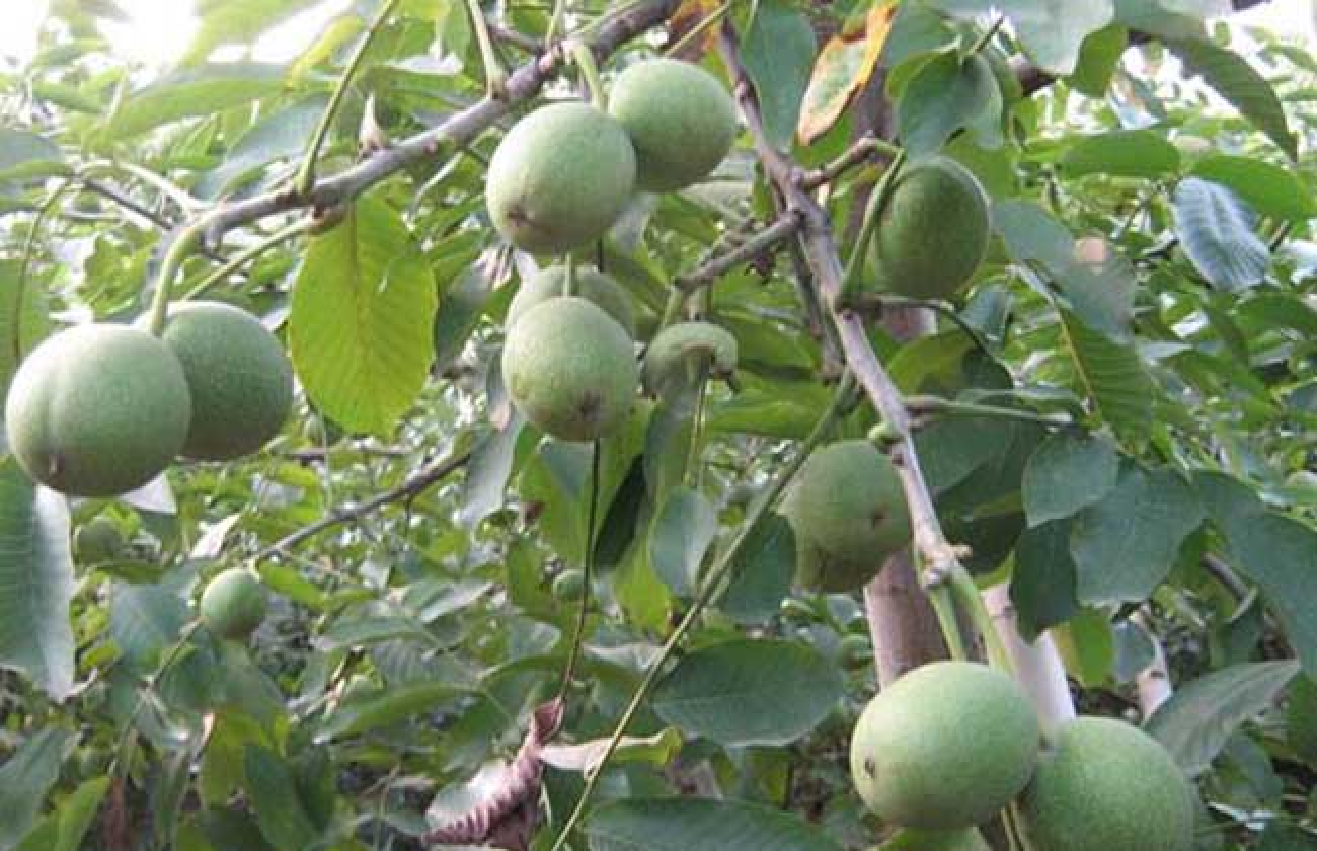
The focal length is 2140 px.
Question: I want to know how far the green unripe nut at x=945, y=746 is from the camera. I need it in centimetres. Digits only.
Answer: 52.4

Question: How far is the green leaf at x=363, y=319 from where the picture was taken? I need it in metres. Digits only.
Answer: 0.700

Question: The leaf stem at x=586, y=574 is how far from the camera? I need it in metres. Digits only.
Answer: 0.697

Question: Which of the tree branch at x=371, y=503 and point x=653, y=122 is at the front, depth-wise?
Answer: point x=653, y=122

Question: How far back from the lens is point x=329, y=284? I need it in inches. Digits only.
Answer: 27.0

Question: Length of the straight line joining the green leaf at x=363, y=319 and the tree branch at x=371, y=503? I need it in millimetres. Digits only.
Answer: 243

